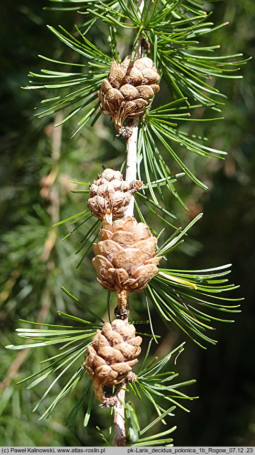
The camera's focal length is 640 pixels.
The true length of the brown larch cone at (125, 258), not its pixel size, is 0.029 m.
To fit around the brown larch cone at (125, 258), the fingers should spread 0.019 m.
